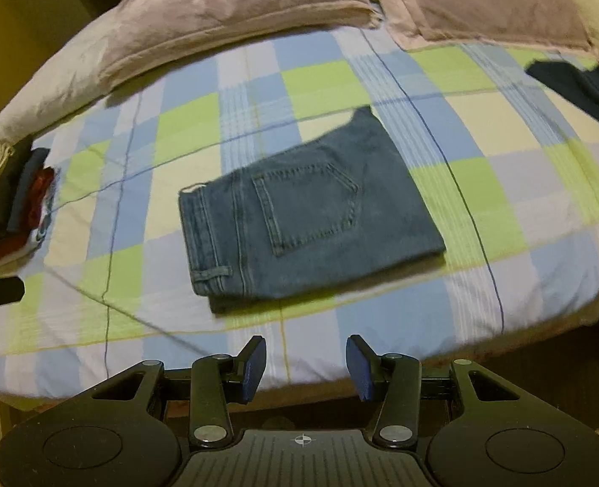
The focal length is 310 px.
How far off is the spot at 406,294 from whoever took this picture, in cm? Just the number.
37
Where along the depth axis is the spot at 54,101, counting from the camera, in cm? Just the number.
67
Let me know the depth of the spot at 142,117. Answer in cm. Just the number.
64
What's the camera depth reading for the spot at 374,175, in cm? Just the number.
43
What is the depth value of the spot at 547,268, in cm? Just the number.
34
Between the spot at 566,286 and the spot at 461,180, what's closest to the camera?
spot at 566,286
